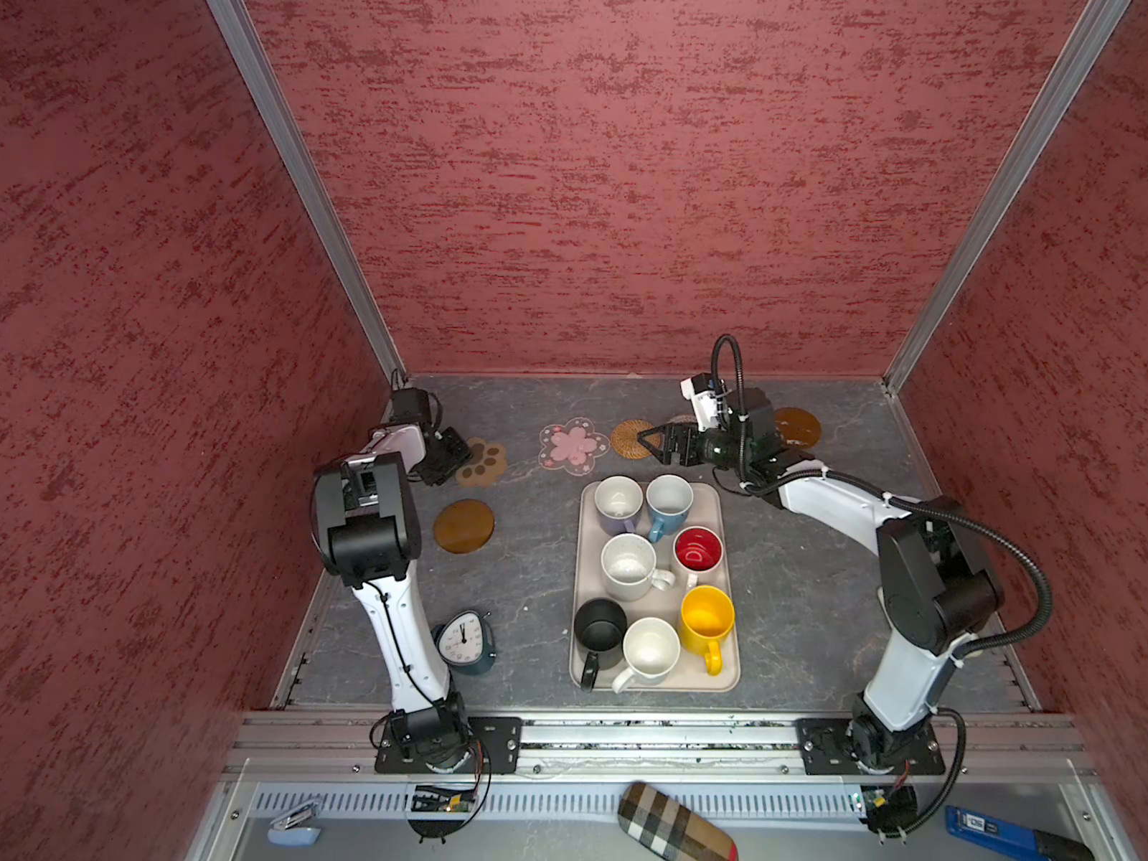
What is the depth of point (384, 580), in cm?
58.9
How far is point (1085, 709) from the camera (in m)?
0.76
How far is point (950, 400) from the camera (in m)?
1.07
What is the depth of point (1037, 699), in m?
0.85
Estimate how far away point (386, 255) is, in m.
1.03
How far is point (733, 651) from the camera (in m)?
0.84
